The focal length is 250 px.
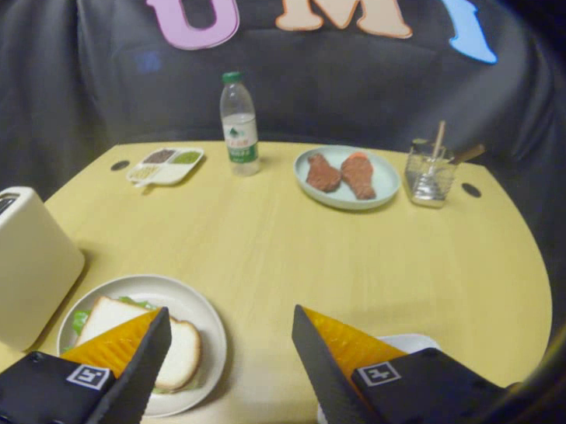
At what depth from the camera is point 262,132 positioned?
72.4 cm

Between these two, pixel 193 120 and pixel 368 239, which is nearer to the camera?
pixel 368 239

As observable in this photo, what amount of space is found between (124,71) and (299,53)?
559mm

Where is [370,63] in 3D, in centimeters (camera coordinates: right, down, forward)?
(24.9, -43.9, 53.1)

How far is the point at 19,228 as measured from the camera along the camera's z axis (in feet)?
0.568

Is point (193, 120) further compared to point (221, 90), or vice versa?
point (193, 120)

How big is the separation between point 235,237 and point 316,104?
50.0 centimetres

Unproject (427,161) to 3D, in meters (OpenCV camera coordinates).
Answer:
(0.256, -0.098, 0.386)

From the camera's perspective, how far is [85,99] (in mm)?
633

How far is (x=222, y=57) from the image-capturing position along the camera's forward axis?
56.7 cm

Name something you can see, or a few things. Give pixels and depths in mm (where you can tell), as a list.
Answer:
- bottle [239,124]: 433 mm
- yellow table [293,252]: 345 mm
- toaster [5,264]
- meat plate [347,176]: 470 mm
- glass [429,173]

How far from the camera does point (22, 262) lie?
0.577 ft

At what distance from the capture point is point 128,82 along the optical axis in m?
0.620

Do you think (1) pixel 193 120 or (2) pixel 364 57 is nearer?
(2) pixel 364 57

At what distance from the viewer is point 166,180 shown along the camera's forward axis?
47.2 centimetres

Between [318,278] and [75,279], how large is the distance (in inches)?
13.74

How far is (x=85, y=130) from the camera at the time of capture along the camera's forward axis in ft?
2.191

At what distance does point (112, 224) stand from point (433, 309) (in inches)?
20.84
